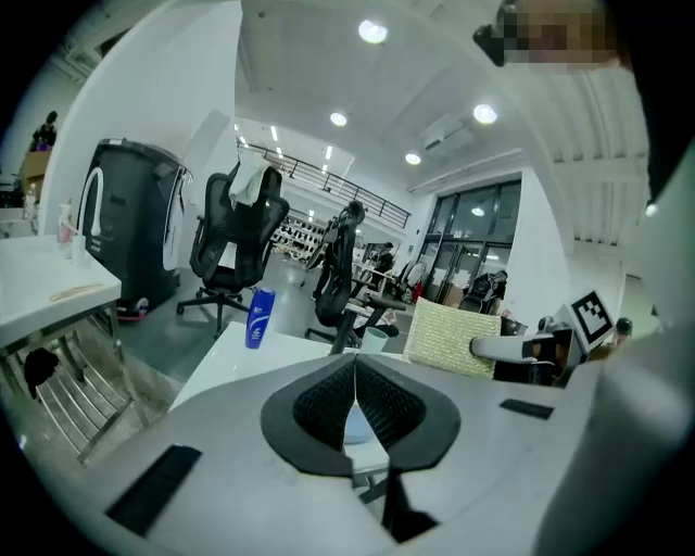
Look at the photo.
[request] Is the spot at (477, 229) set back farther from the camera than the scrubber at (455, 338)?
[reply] yes
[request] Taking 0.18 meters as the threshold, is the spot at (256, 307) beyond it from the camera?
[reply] yes
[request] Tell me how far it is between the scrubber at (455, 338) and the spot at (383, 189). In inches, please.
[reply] 261.4 inches
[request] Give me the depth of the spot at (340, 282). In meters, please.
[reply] 1.032 meters
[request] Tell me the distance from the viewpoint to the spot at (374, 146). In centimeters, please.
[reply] 452.8 centimeters
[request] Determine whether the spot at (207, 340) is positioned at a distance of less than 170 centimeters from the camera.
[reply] yes
